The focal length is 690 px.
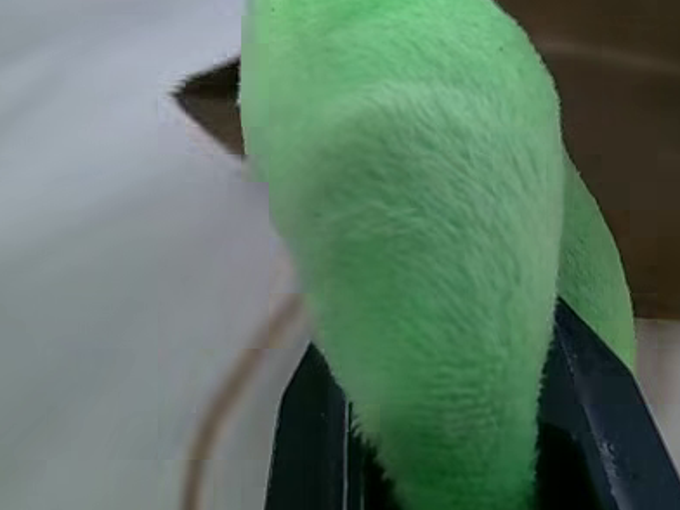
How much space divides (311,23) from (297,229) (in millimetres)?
24

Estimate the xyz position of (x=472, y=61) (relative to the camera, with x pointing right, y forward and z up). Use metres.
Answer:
(0.012, 0.063, 0.018)

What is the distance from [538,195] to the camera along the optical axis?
6.2 centimetres

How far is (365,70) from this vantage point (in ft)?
0.21

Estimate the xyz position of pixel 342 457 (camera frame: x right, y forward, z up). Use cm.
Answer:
(0.0, 6.3, -1.8)

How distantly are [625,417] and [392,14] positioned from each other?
4.5 centimetres

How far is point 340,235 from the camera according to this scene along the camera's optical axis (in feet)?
0.20

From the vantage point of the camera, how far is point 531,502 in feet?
0.21

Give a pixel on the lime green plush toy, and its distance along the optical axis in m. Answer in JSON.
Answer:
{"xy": [405, 228], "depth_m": 0.058}

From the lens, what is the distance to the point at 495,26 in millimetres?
68

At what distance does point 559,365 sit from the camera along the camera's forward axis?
0.228 feet

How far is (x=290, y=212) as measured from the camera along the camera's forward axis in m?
0.06

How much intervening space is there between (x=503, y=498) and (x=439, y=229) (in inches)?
0.97

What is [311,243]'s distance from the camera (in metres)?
0.06

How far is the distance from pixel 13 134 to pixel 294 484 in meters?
0.24
